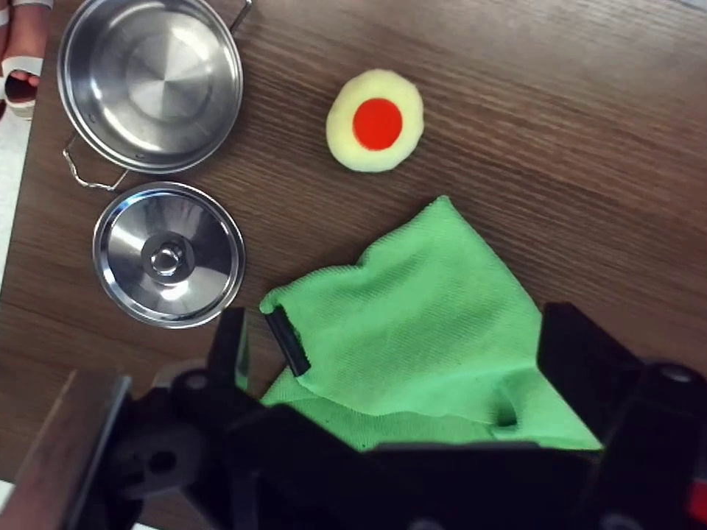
Is the steel pot at pixel (149,81) located up or down from the green cloth at pixel (422,316), as seen in the picture? Return JSON.
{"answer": "up"}

Is the yellow-and-red toy at pixel (375,121) too wide relative to a 0.079 m gripper opening? Return JSON.
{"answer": false}

Relative to the steel pot at pixel (149,81), which way is the yellow-and-red toy at pixel (375,121) in the photo: right or left? Return JSON.
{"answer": "right"}

Moving the steel pot at pixel (149,81) toward the green cloth at pixel (422,316): is that a move to the left or to the right in this view? Return JSON.
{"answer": "right"}

